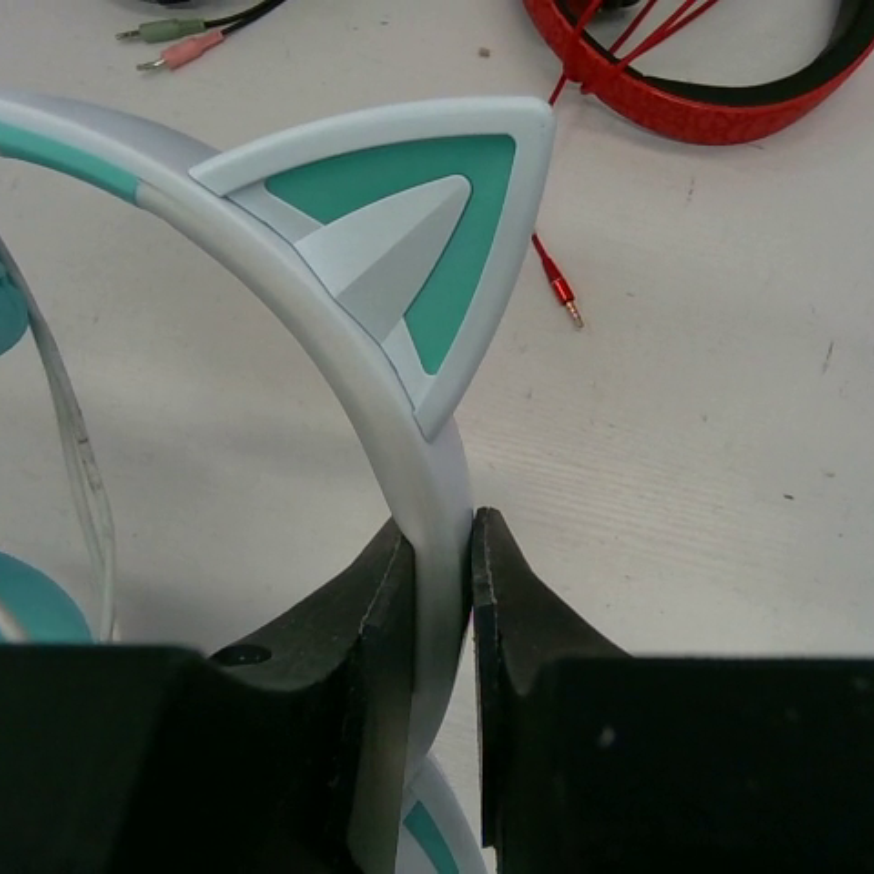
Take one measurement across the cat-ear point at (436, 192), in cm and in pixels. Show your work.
Actual size ≈ 4.1 cm
Edge pixels: (327, 290), (538, 103)
Apparent size = √((538 − 327)² + (290 − 103)²) = 282 px
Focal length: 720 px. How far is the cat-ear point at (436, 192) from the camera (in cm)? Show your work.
Distance from the camera = focal length × actual size ÷ apparent size = 720 × 4.1 ÷ 282 = 10.5 cm
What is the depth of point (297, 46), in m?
0.371
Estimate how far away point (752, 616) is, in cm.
31.8
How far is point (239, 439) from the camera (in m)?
0.343
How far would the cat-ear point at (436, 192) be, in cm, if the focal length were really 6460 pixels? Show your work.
Distance from the camera = focal length × actual size ÷ apparent size = 6460 × 4.1 ÷ 282 = 93.9 cm
